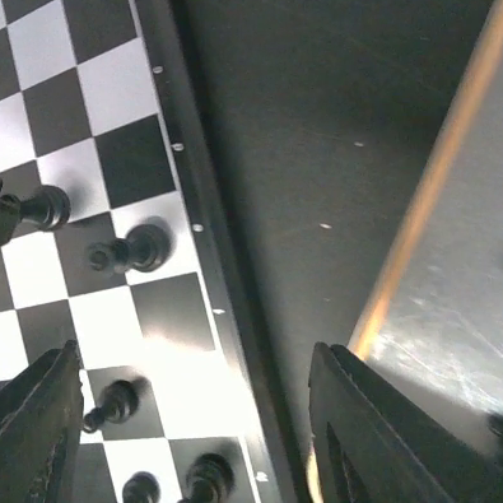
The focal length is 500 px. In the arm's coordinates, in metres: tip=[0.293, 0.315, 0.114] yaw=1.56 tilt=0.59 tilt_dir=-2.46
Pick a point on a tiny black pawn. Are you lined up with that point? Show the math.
Tiny black pawn: pixel (209, 478)
Spot straight below the gripper: (300, 282)
Offset right in the picture ≈ -0.030 m
Offset up in the picture ≈ -0.071 m
Picture right, in the arm's axes = (cos(yaw), sin(yaw)) = (cos(1.56), sin(1.56)) = (0.011, 1.000)
Picture up, in the arm's axes = (-sin(yaw), cos(yaw)) = (-1.000, 0.011)
Move = offset right × picture right + offset up × picture up = -0.030 × (0.011, 1.000) + (-0.071) × (-1.000, 0.011) = (0.071, -0.031) m
New position = tip + move = (0.293, 0.315) + (0.071, -0.031) = (0.364, 0.284) m
Distance to move = √(0.071² + (-0.031)²) = 0.077 m
Lined up (within 0.02 m)? 0.077 ≥ 0.02, so no
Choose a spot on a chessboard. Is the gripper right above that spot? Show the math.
Chessboard: pixel (23, 66)
Spot straight below the gripper: (300, 282)
Offset right in the picture ≈ -0.118 m
Offset up in the picture ≈ 0.092 m
Picture right, in the arm's axes = (cos(yaw), sin(yaw)) = (cos(1.56), sin(1.56)) = (0.011, 1.000)
Picture up, in the arm's axes = (-sin(yaw), cos(yaw)) = (-1.000, 0.011)
Move = offset right × picture right + offset up × picture up = -0.118 × (0.011, 1.000) + 0.092 × (-1.000, 0.011) = (-0.093, -0.117) m
New position = tip + move = (0.293, 0.315) + (-0.093, -0.117) = (0.200, 0.198) m
Distance to move = √((-0.093)² + (-0.117)²) = 0.149 m
Lined up (within 0.02 m)? 0.149 ≥ 0.02, so no
